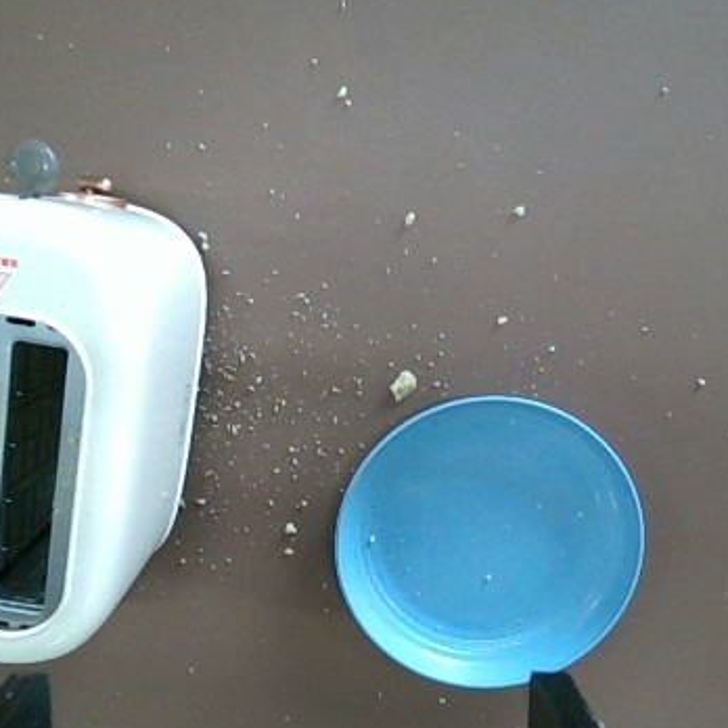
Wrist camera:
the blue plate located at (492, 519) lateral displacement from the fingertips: right by 4.2 inches
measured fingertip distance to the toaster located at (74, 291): 9.4 inches
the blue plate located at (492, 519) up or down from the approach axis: down
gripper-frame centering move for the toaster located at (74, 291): left by 4.2 inches, up by 3.4 inches
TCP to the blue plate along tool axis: 14.4 inches
